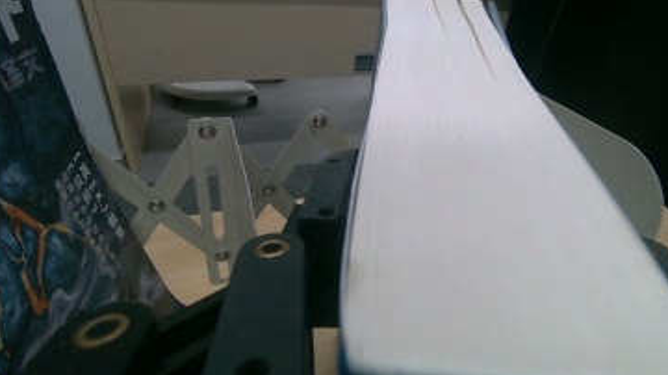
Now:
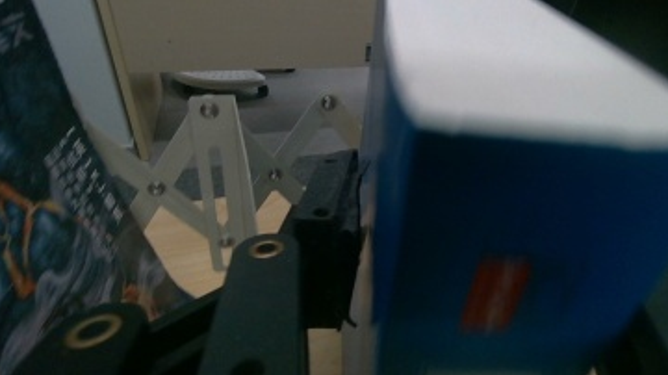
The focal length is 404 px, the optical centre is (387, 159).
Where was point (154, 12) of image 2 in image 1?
[144, 24]
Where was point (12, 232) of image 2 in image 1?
[27, 255]
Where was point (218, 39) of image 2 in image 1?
[207, 51]
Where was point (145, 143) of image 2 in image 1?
[134, 155]
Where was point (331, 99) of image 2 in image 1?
[322, 119]
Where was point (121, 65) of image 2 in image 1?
[110, 78]
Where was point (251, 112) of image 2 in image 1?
[241, 122]
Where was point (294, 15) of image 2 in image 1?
[283, 27]
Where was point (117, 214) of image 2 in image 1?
[119, 233]
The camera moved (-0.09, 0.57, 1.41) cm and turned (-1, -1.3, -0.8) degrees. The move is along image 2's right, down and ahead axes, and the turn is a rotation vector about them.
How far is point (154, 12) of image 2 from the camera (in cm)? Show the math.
In image 1: (144, 24)
Lens distortion: small
With the camera's turn undone = (144, 24) rotated by (1, 1.3, 0.8) degrees = (157, 15)
Shift in x = 157 - 154 = 3 px, too small to triangulate
Depth by eye: about 117.5 cm
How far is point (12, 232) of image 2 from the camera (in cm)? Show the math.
In image 1: (27, 255)
Lens distortion: small
With the camera's turn undone = (27, 255) rotated by (1, 1.3, 0.8) degrees = (43, 241)
Shift in x = 43 - 12 = 31 px
Pixels from centre = 43 - 387 = -344 px
Depth = (focal length * move right - pixels from centre * move ahead) / shift = (404 * (-0.09) - (-344) * 1.41) / 31 = (-36.36 - (-485.04)) / 31 = 448.68 / 31 = 14.5 cm
